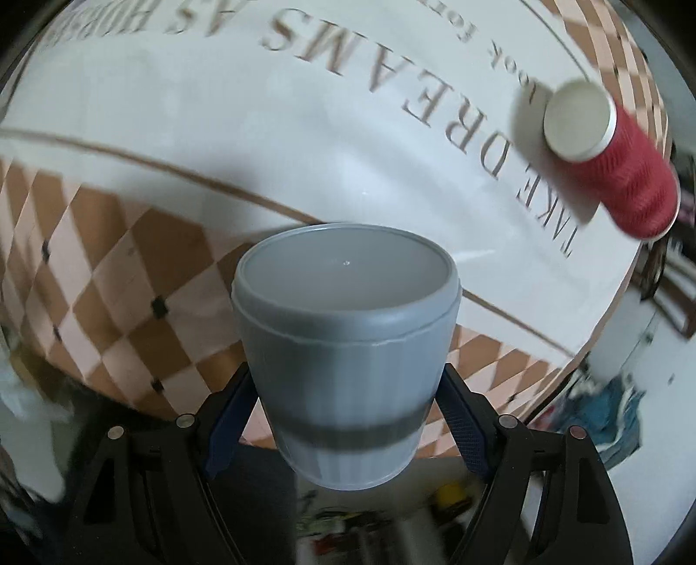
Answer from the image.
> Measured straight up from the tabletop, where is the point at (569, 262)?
0.0 centimetres.
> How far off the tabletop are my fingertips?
3.2 centimetres.
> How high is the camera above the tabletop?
12.5 centimetres.
